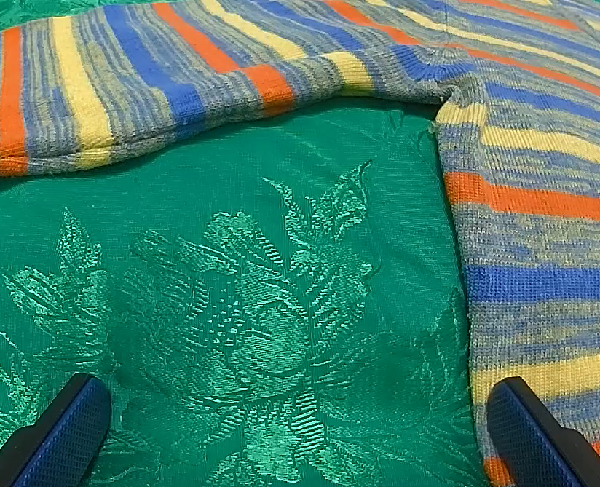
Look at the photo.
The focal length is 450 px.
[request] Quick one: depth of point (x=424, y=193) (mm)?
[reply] 133 millimeters
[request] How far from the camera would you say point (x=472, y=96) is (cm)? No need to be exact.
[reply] 15 centimeters
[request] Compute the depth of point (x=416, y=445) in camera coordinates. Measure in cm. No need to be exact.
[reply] 9 centimeters
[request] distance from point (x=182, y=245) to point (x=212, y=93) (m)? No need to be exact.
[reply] 0.05 meters
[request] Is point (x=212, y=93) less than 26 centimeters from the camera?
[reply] yes
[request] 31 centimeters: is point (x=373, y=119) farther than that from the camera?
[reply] no
